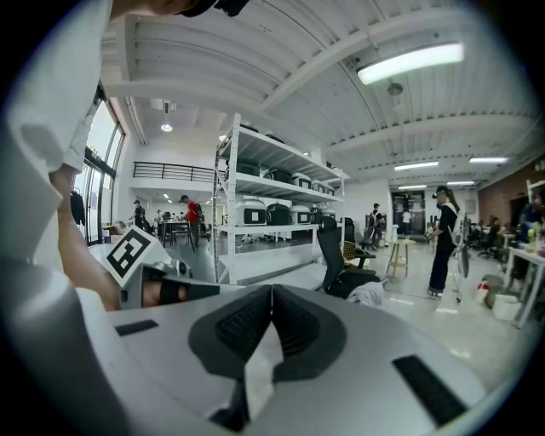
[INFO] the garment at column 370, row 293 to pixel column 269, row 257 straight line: 3.8 feet
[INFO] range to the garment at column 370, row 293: 1.2 feet
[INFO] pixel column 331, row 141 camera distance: 8.6 feet
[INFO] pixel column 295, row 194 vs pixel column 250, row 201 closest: Pixel column 250, row 201
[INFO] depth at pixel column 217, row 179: 4.5 feet
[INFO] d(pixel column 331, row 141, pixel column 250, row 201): 8.8 feet
